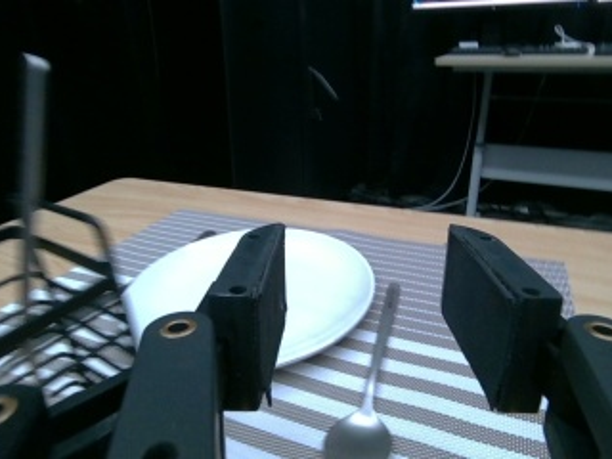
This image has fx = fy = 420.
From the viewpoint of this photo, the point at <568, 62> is 111.4 cm away.
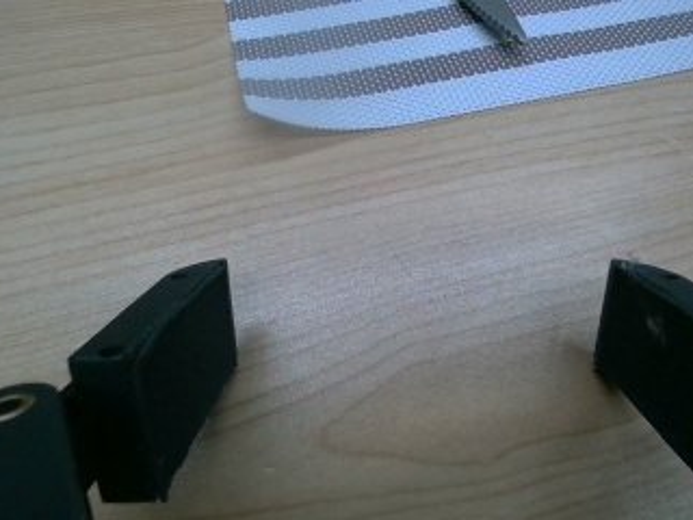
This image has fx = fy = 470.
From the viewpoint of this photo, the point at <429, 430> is 9.7 cm away.
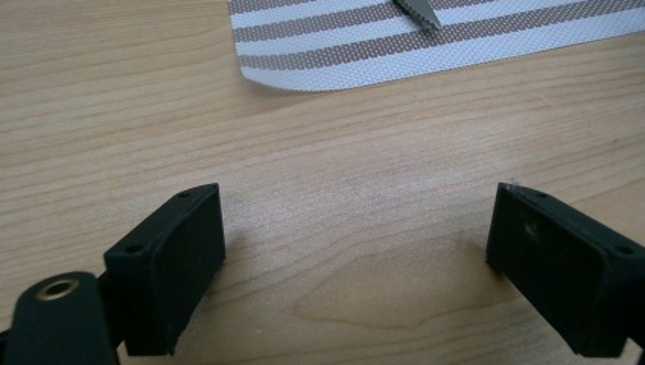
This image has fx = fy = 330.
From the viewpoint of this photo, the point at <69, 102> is 13.4 cm away.
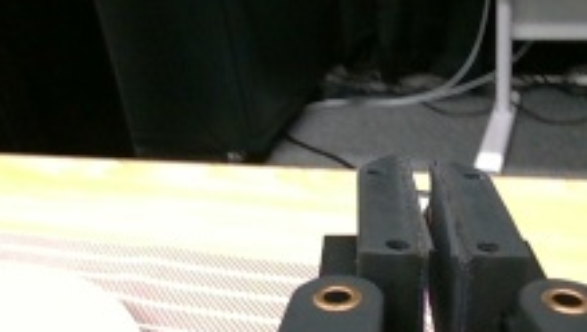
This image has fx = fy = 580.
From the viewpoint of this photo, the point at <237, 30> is 143.7 cm away.
